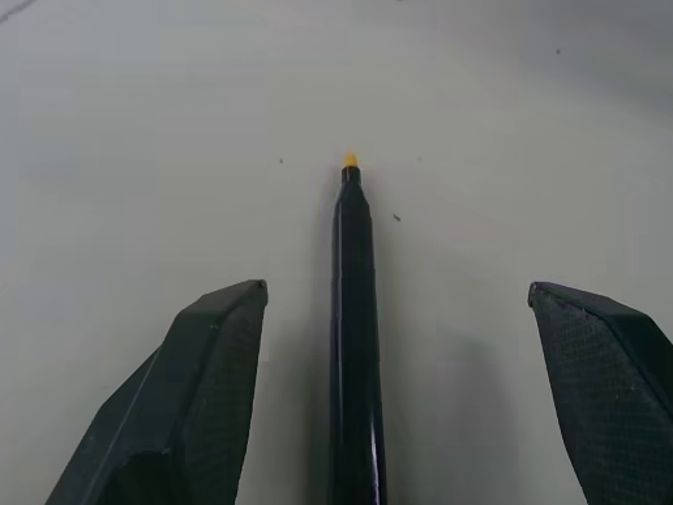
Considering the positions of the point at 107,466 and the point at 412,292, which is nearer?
the point at 107,466

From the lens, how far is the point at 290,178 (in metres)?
0.13

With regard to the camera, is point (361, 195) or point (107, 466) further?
point (361, 195)

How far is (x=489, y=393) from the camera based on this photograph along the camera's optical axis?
0.10 m

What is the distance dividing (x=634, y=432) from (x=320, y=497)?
0.05 m

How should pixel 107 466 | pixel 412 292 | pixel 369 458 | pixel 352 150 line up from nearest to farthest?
pixel 107 466 < pixel 369 458 < pixel 412 292 < pixel 352 150

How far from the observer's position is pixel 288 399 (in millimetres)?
100

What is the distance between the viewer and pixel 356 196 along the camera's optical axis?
12.5 cm

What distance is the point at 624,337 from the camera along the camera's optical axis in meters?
0.07

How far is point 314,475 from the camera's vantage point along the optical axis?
3.69 inches

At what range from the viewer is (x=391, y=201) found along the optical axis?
13.0cm

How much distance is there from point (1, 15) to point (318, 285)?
13.4 centimetres

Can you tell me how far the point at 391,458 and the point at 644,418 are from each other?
0.05 metres

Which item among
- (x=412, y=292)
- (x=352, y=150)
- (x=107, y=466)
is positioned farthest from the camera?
(x=352, y=150)

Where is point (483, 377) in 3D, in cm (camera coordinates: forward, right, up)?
(10.4, 3.0, -2.6)

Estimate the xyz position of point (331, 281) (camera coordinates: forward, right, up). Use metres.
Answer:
(0.115, -0.001, -0.006)

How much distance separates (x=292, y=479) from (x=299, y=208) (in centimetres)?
6.2

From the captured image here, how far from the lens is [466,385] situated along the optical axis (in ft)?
0.34

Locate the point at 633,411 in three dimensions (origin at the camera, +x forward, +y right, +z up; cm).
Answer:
(6.5, 3.9, -2.1)

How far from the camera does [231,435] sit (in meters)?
0.08

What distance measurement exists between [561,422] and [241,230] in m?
0.08

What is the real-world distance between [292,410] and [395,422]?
0.02 m
